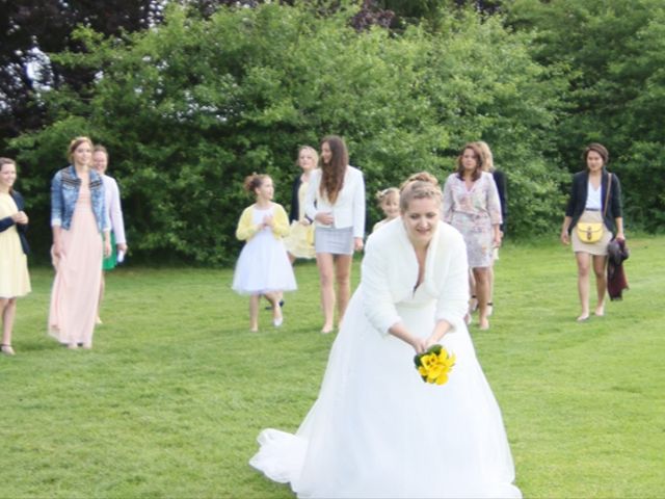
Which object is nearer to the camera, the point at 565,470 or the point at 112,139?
the point at 565,470

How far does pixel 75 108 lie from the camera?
2225cm

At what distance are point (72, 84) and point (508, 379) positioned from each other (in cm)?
1571

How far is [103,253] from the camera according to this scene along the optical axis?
12633 millimetres

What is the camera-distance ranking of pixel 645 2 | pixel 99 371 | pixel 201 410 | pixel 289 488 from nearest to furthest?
pixel 289 488 < pixel 201 410 < pixel 99 371 < pixel 645 2

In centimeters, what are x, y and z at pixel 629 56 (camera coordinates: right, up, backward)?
(739, 480, -2859)

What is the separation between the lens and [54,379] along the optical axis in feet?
34.4

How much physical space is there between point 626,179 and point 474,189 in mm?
16493

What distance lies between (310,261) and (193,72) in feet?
14.2

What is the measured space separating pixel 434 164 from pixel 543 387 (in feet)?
45.5

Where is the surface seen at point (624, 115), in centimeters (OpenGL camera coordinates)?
(722, 330, -2831)

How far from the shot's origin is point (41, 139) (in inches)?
847

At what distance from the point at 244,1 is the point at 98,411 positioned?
613 inches

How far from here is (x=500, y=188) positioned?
46.0 feet

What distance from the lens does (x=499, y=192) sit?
13891 millimetres

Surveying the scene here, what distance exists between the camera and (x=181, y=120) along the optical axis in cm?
2184

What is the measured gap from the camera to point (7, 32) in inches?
939

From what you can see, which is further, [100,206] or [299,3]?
[299,3]

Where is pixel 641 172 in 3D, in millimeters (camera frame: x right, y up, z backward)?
(7503, 1879, -27844)

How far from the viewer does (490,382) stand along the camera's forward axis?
1012 cm

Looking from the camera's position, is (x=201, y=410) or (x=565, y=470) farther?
(x=201, y=410)

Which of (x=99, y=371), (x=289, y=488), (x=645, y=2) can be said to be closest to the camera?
(x=289, y=488)

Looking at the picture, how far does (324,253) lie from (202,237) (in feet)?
31.2
